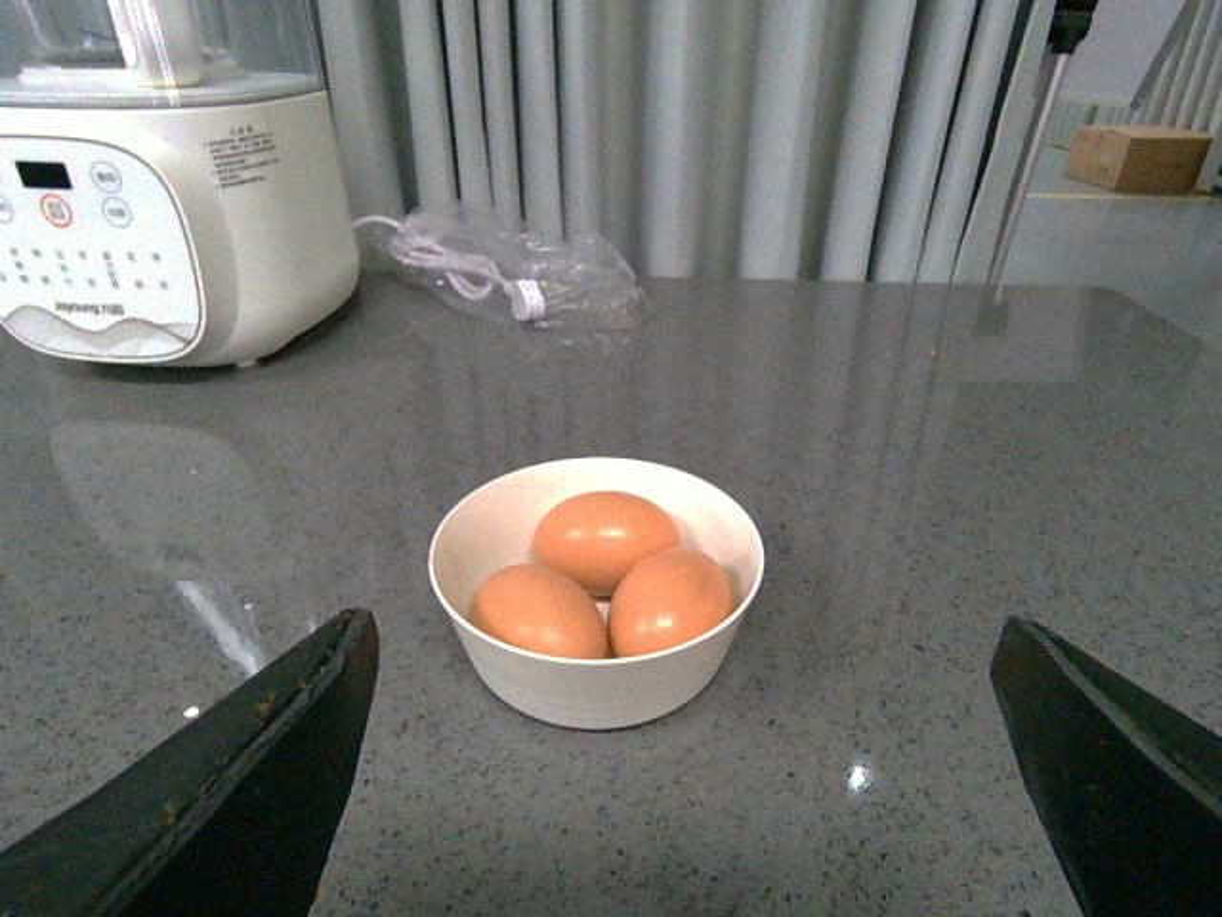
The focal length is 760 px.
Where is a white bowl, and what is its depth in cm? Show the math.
Pixel: (485, 533)
Edge pixels: (468, 654), (744, 512)
Apparent span = √((744 - 468)² + (654 - 512)²) = 310 px
Real span ≈ 11.7 cm
Distance = focal length × real span / apparent span = 760 × 11.7 / 310 = 28.7 cm
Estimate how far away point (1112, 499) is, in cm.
39.0
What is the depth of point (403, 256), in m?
0.682
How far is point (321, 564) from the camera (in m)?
0.340
